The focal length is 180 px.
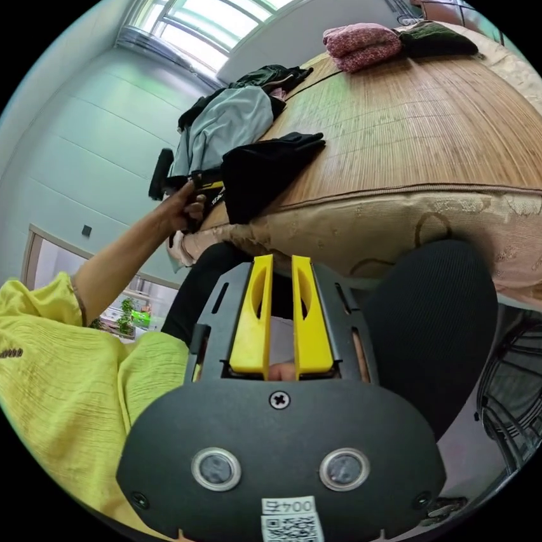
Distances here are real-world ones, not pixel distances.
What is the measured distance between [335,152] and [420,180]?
186 millimetres

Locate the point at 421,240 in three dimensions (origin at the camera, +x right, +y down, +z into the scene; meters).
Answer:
(0.189, -0.037, 0.170)

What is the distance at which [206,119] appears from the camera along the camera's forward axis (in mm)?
686

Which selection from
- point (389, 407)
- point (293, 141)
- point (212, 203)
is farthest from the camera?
point (212, 203)

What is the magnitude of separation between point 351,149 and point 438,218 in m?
0.206

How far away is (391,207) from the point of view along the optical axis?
0.185 meters

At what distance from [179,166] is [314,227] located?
2.937 feet

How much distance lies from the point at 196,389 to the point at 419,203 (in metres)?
0.260

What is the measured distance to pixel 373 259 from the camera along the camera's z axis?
9.59 inches

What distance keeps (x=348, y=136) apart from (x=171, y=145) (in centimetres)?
234.2

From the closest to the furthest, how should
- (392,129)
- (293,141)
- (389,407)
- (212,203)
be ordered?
(389,407), (392,129), (293,141), (212,203)

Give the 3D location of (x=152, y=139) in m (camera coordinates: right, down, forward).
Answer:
(-1.465, -1.549, 1.490)

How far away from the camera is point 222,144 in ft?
2.279

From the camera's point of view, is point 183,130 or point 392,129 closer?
point 392,129

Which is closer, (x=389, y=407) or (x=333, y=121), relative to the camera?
(x=389, y=407)

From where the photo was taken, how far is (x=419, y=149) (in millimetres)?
162

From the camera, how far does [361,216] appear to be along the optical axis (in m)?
0.219

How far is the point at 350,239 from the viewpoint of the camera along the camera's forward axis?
249 millimetres

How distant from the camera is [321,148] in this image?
0.320 m

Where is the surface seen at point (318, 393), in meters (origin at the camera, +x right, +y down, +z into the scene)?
(0.014, 0.038, 0.046)

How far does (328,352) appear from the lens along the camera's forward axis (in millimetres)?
63

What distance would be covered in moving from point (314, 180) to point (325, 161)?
5.1cm

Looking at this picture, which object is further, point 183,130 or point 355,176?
point 183,130
